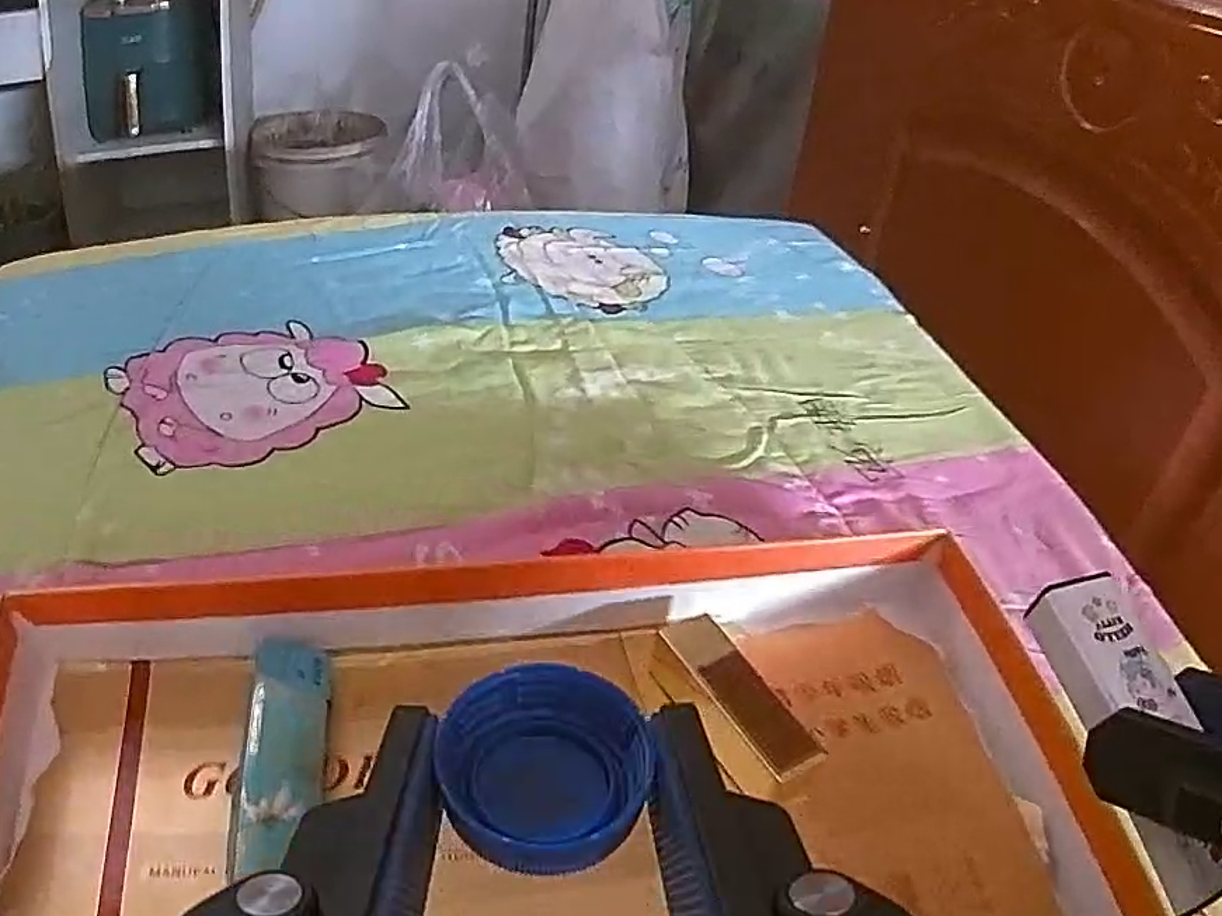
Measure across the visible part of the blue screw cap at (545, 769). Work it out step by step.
True size ≈ 3.1 cm
Opposite edges: (545, 662), (545, 876)
Apparent size = 876 - 662 = 214 px
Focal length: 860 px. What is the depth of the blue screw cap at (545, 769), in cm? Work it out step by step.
Depth = focal length · true size / apparent size = 860 · 3.1 / 214 = 12.5 cm
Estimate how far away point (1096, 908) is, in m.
0.186
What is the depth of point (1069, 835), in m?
0.202
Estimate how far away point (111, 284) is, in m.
0.418
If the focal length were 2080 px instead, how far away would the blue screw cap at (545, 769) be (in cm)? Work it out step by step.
Depth = focal length · true size / apparent size = 2080 · 3.1 / 214 = 30.1 cm
